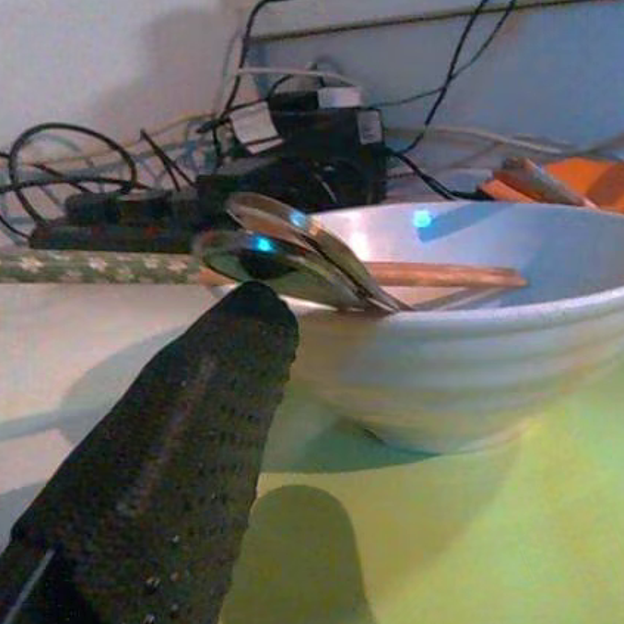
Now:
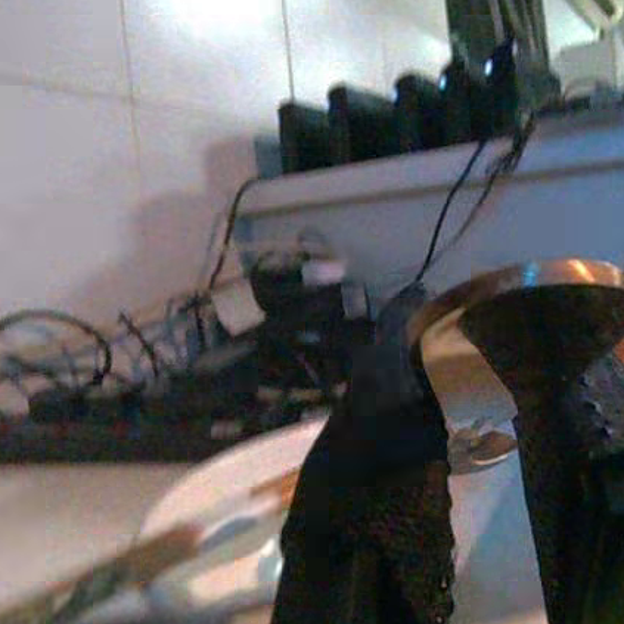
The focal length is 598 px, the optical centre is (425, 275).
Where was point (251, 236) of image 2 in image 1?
[266, 61]
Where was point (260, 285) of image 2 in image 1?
[276, 109]
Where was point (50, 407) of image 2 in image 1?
[85, 212]
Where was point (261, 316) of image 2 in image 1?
[279, 138]
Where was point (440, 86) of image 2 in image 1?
out of view
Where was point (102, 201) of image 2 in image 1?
[114, 13]
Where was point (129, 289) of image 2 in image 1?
[147, 109]
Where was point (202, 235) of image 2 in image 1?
[217, 57]
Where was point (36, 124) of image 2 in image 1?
out of view
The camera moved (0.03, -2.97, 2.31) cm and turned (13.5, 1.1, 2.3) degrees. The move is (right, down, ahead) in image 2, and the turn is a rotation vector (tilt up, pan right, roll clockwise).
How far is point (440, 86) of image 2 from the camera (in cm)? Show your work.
In image 1: out of view, so can't triangulate
Estimated depth ≈ 70.4 cm
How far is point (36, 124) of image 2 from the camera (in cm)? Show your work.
In image 1: out of view, so can't triangulate
Estimated depth ≈ 58.3 cm
